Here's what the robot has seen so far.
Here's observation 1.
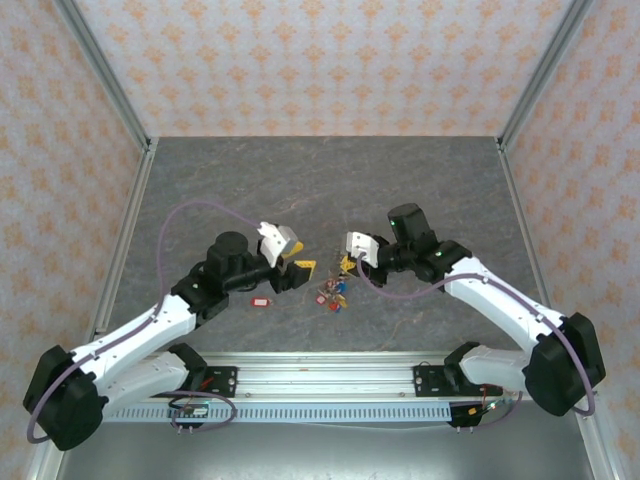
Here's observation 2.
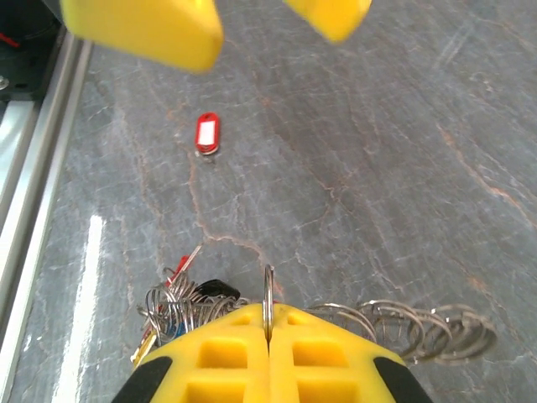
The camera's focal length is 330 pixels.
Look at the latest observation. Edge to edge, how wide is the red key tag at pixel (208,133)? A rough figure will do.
The width across the red key tag at pixel (208,133) works out to 1in.
